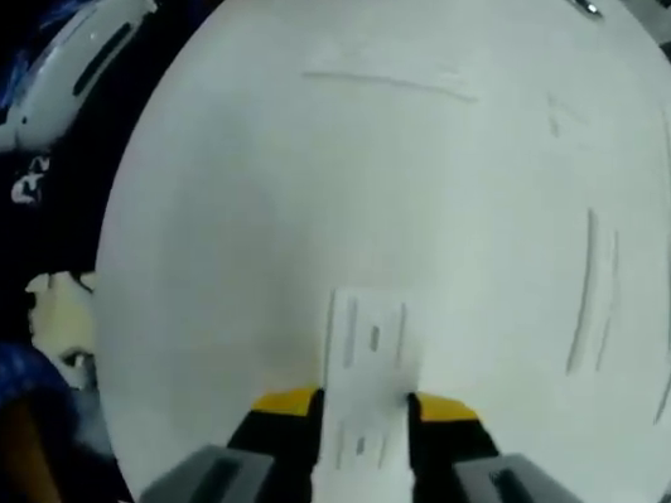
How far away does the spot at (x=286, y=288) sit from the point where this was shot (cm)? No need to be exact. 12 centimeters.
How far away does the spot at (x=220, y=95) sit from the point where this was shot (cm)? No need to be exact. 14 centimeters.
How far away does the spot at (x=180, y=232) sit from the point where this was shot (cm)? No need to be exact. 13 centimeters.
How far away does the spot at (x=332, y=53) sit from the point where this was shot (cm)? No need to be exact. 13 centimeters.
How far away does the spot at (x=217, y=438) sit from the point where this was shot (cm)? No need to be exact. 12 centimeters.
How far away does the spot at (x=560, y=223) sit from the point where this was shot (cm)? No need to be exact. 11 centimeters.
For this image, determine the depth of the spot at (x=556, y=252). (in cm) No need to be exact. 11 centimeters.
